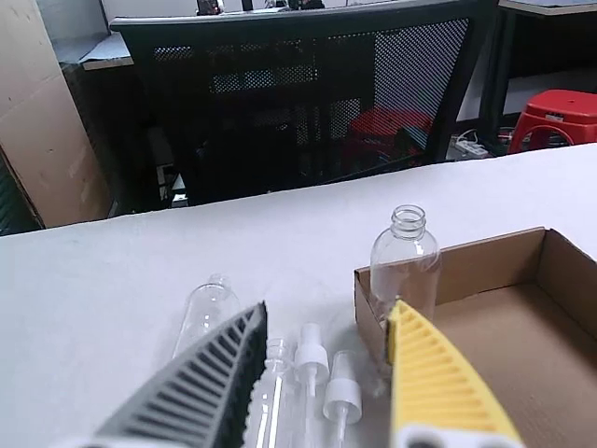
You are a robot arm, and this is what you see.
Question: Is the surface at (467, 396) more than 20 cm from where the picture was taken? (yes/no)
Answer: No.

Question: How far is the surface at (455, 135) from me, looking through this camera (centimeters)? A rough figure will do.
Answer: Somewhere near 229 cm.

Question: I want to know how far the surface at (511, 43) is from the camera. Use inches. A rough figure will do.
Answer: Roughly 76 in from the viewpoint.

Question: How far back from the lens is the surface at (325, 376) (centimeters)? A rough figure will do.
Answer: That's 27 cm.

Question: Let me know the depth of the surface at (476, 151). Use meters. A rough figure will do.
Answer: I'd estimate 2.11 m.

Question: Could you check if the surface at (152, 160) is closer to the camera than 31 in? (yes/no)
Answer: No.

